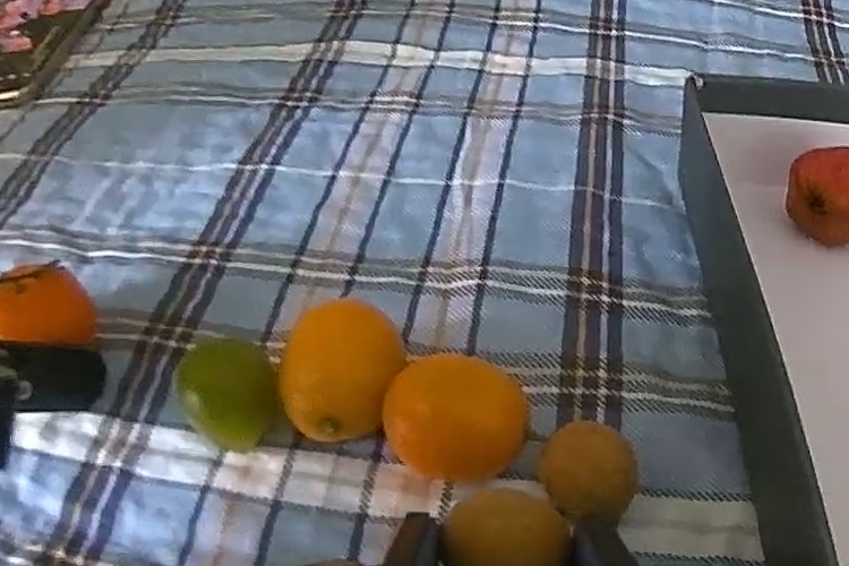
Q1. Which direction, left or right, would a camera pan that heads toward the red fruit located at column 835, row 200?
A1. Right

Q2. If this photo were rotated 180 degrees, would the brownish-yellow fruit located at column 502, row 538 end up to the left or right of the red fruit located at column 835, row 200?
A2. Right

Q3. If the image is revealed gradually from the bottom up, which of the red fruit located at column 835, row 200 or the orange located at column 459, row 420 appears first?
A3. The orange

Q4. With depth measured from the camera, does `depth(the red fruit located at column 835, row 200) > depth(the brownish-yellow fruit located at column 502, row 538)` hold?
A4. Yes

